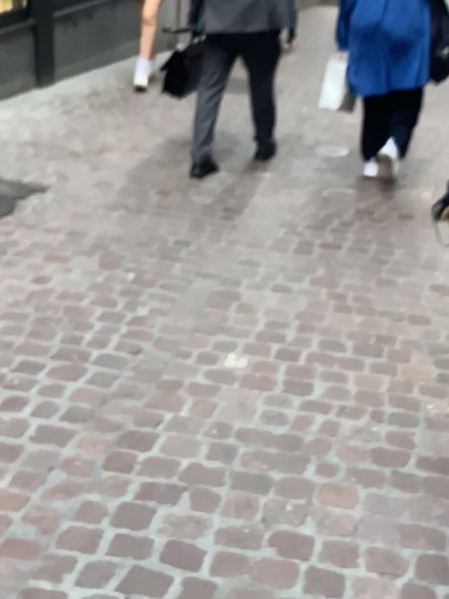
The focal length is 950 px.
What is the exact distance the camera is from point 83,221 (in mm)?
4288

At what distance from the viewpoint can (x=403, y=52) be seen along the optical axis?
4.76m

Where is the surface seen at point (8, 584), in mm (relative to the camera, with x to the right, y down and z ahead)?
(-447, 588, 2105)

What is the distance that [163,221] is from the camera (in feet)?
14.5

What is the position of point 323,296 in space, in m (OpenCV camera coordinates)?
(0.38, -0.01, 3.68)

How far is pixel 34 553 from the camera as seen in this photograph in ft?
7.23

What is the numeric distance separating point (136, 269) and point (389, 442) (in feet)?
4.81

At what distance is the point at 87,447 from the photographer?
2.61m

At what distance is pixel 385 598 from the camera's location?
82.7 inches

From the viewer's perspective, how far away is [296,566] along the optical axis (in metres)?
2.19

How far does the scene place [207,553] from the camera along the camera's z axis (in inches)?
87.5

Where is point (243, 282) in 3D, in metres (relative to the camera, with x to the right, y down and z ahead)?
(0.07, -0.07, 3.78)

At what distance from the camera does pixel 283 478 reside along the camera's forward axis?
2520 mm
